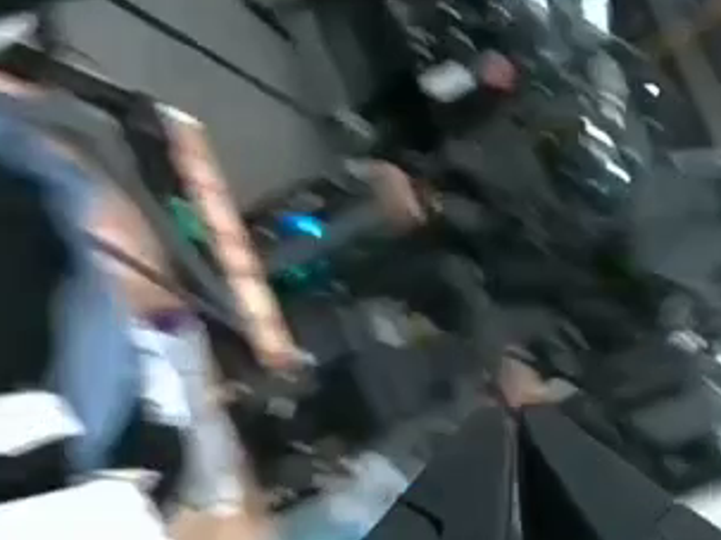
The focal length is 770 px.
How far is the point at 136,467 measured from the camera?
0.522 m

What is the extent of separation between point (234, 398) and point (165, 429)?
6.60 inches

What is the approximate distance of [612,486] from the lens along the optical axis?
7.5cm

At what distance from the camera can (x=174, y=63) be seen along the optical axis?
10.899 ft

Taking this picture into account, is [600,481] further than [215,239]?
No

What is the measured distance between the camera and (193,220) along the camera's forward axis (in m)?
0.851

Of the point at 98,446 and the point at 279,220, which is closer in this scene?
the point at 98,446

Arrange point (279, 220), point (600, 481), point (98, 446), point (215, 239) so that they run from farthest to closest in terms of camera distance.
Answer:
point (279, 220) → point (215, 239) → point (98, 446) → point (600, 481)

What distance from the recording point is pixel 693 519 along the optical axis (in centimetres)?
6.7

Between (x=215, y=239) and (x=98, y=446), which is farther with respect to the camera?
(x=215, y=239)

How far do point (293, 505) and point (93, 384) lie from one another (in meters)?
0.308

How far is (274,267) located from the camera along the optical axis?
2.234 metres

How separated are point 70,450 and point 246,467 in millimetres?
288

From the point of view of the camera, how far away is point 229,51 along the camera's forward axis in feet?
13.008

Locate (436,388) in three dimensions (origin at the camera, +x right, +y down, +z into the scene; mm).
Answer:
(73, 114, 729)

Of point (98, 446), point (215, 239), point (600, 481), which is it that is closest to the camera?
point (600, 481)

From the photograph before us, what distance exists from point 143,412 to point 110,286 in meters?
0.097

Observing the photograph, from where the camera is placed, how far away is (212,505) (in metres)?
0.655

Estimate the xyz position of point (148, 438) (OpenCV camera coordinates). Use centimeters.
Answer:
(-14.6, 11.8, 55.2)

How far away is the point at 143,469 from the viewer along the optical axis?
0.530 meters

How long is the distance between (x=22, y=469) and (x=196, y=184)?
52.2cm

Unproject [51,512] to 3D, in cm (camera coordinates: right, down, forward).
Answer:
(-16.4, 13.0, 42.5)

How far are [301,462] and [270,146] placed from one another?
3252 millimetres
